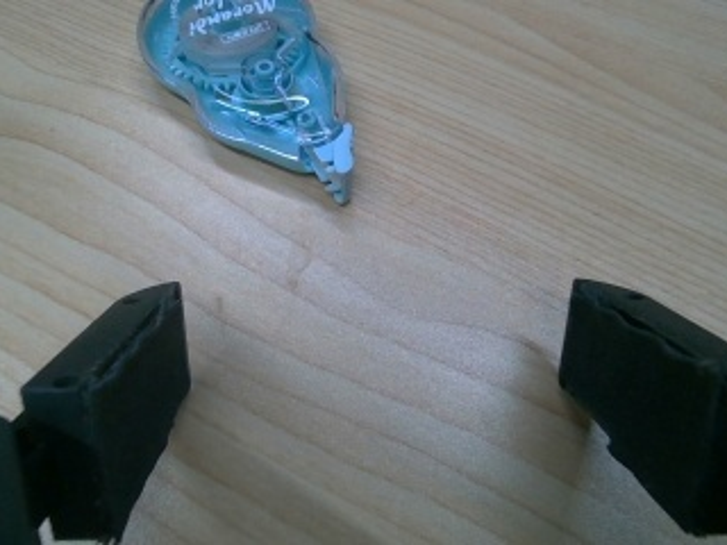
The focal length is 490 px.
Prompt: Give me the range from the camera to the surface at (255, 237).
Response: Somewhere near 11.8 centimeters.

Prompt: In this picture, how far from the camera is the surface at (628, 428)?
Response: 7.6 centimeters from the camera.

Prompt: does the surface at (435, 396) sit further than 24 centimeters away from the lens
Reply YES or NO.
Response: NO.

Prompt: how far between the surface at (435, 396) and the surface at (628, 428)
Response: Around 3.6 centimeters.

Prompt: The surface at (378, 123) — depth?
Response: The depth is 13.8 centimeters.

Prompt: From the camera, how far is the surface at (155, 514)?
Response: It's 8.8 centimeters away.

